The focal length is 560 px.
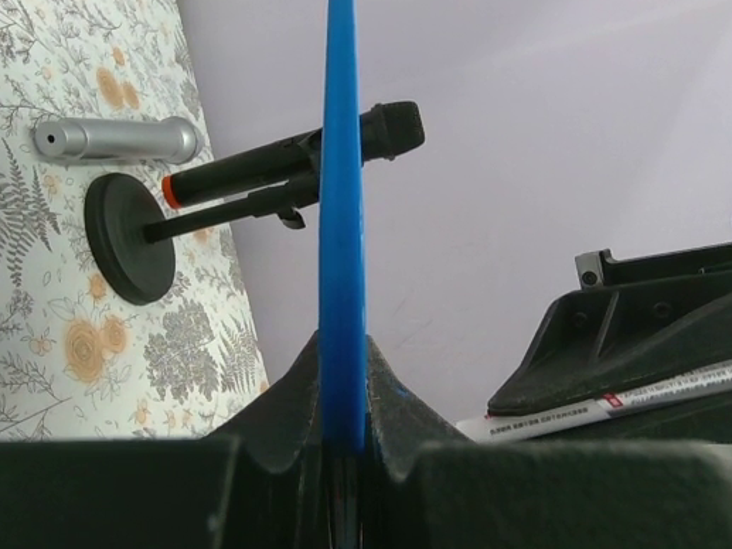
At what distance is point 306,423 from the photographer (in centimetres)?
8.8

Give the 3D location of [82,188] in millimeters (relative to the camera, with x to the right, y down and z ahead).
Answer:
(-222, -67, 427)

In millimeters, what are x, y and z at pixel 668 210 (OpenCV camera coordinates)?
(401, -85, 740)

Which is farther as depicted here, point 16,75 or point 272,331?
point 272,331

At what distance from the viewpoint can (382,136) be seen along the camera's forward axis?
1.561 feet

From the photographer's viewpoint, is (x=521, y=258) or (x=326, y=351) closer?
(x=326, y=351)

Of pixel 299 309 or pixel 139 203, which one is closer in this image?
pixel 139 203

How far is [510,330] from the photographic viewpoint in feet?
2.506

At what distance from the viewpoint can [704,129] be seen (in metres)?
0.733

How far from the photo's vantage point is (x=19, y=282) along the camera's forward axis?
0.336 m

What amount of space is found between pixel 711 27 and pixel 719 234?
26.9 cm

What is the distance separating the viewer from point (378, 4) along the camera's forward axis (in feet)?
2.556

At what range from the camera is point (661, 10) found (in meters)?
0.735

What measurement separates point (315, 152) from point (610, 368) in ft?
1.119

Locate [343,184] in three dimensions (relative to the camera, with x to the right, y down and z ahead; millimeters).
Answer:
(-4, -16, 101)

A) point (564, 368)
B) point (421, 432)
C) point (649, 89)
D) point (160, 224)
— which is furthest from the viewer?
point (649, 89)

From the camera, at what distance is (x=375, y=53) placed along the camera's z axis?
78.0 centimetres

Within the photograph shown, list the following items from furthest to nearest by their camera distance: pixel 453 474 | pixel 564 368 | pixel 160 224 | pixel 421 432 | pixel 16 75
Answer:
pixel 160 224 → pixel 16 75 → pixel 564 368 → pixel 421 432 → pixel 453 474

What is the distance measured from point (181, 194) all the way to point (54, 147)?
13.2 centimetres

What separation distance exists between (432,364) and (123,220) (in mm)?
471

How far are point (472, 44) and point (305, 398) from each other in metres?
0.765

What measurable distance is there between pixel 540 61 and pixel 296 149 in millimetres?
446

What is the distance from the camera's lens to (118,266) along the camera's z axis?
42.9cm
